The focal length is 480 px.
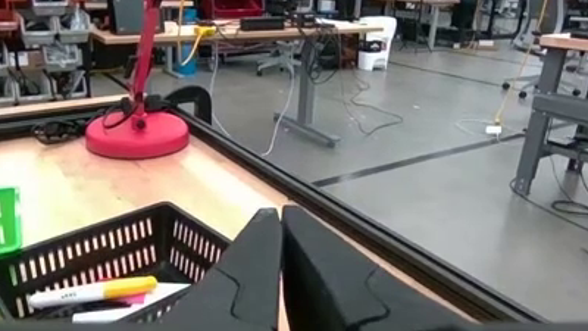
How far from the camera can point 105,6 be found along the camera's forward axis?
247.3 cm

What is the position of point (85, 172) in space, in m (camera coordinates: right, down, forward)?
(-0.256, 0.009, 0.562)

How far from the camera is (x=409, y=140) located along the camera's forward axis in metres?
3.211

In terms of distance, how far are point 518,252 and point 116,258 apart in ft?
6.548

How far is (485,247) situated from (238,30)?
169.0 cm

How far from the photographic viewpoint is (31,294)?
12.33 inches

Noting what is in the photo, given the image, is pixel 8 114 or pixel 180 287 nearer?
pixel 180 287

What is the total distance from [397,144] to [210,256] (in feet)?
9.353

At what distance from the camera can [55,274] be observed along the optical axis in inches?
12.79

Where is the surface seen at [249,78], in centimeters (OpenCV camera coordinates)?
(-44.2, -84.2, 459.8)

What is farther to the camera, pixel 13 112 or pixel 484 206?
pixel 484 206

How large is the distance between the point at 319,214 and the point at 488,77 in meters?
4.862

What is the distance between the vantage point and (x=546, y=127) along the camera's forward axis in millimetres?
2445

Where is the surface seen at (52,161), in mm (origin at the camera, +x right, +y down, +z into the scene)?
(-315, -5, 587)

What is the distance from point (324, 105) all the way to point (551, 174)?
5.427 ft

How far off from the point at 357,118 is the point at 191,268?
3293mm

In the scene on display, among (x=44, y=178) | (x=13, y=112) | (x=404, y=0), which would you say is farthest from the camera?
(x=404, y=0)

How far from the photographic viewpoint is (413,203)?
2.390 m

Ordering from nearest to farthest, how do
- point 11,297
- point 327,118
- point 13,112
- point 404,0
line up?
point 11,297
point 13,112
point 327,118
point 404,0

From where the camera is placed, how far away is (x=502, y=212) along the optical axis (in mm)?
2358

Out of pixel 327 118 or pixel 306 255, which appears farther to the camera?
pixel 327 118

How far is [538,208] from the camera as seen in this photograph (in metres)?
2.433

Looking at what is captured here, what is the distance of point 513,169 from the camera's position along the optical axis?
2862mm
